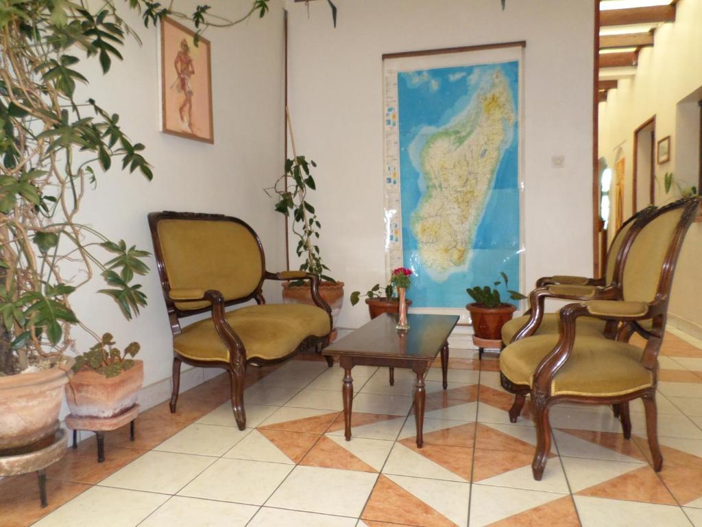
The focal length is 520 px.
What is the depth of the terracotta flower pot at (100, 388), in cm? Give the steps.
Endpoints: (65, 397), (143, 381)
Physical span ≈ 34.6 cm
Span in pixels = √((143 - 65)² + (397 - 381)²) = 80 px
Depth = focal length · physical span / span in pixels = 520 · 34.6 / 80 = 224.9 cm
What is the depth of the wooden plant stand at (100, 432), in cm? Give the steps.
Endpoints: (65, 423), (135, 423)
Physical span ≈ 30.8 cm
Span in pixels = 135 - 65 = 70 px
Depth = focal length · physical span / span in pixels = 520 · 30.8 / 70 = 228.8 cm
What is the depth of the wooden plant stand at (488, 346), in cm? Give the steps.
Endpoints: (472, 343), (501, 343)
Physical span ≈ 22.4 cm
Span in pixels = 501 - 472 = 29 px
Depth = focal length · physical span / span in pixels = 520 · 22.4 / 29 = 401.7 cm
